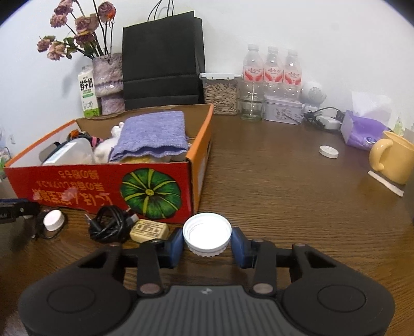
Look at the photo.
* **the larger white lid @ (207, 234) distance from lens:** 0.137 metres
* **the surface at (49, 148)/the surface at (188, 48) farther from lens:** the surface at (188, 48)
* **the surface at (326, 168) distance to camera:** 0.276 metres
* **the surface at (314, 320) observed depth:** 0.037 metres
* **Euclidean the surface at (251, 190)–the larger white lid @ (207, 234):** 0.116 metres
